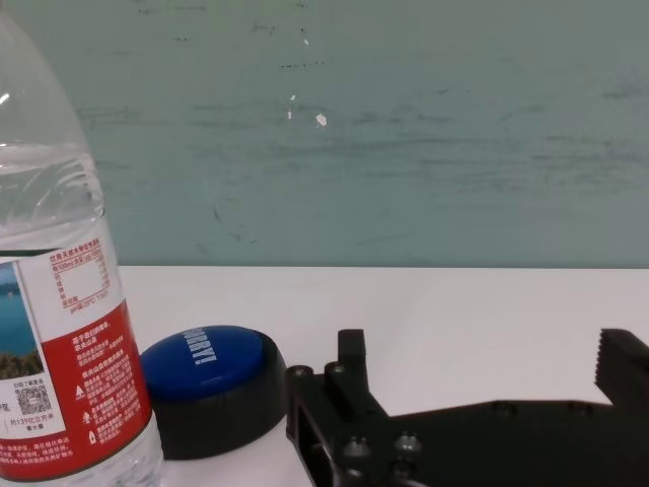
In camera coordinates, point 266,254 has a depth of 53.9 centimetres.
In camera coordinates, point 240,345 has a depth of 31.5 centimetres.
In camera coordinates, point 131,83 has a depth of 51.6 centimetres.
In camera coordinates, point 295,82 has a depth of 47.8 centimetres.
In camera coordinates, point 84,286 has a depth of 22.0 centimetres.
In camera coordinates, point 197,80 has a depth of 49.9 centimetres.
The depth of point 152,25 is 49.3 centimetres.
